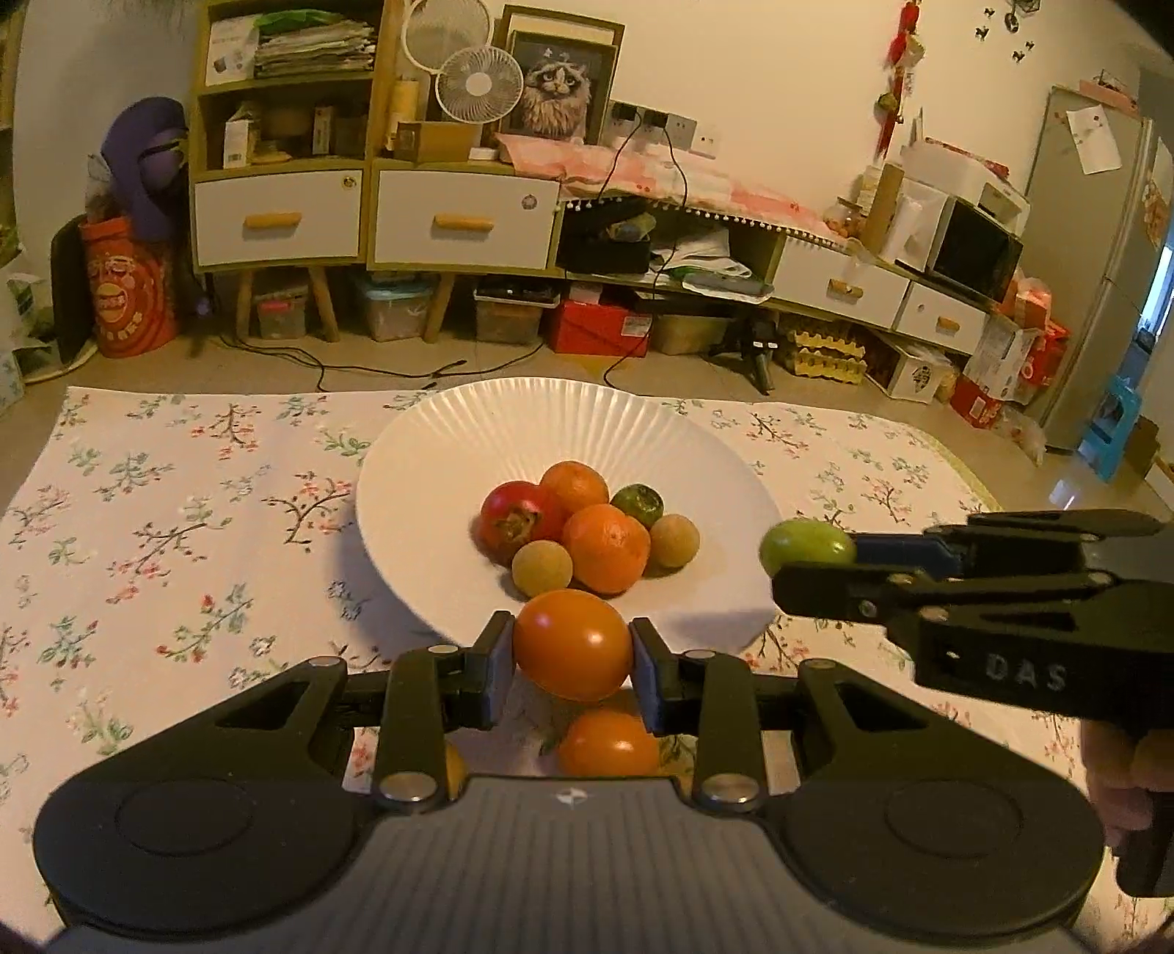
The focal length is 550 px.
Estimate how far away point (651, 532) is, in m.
0.260
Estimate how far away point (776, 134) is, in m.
1.181
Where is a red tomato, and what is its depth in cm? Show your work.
Location: (519, 511)
Endpoints: (479, 537), (557, 498)
Size in pixels = sqrt((557 - 479)^2 + (537 - 498)^2) = 87 px
True size ≈ 4.0 cm
Distance = focal length * true size / size in pixels = 550 * 4.0 / 87 = 25.3 cm
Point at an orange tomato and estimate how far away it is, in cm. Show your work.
Location: (572, 643)
Endpoints: (572, 590), (572, 699)
Size in pixels = 699 - 590 = 109 px
True size ≈ 2.9 cm
Distance = focal length * true size / size in pixels = 550 * 2.9 / 109 = 14.6 cm
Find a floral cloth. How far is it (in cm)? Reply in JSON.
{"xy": [181, 544], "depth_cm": 23.2}
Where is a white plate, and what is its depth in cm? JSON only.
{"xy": [430, 472], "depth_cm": 27.1}
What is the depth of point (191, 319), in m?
1.067
